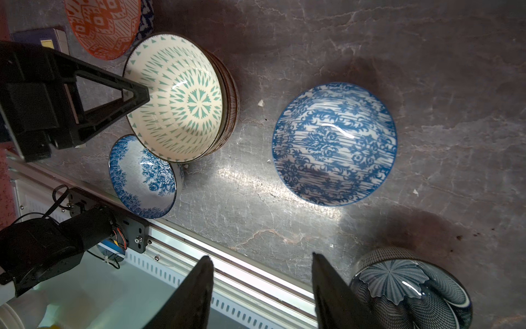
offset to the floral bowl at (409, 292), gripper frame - 0.193 meters to the right, 0.159 meters down, 0.081 meters forward
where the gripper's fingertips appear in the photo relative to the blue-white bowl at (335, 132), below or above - below
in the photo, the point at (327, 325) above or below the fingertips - below
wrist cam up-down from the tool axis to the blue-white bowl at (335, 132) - 0.017 meters up
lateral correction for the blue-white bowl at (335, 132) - 0.090 meters to the right
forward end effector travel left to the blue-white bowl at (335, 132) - 0.155 meters
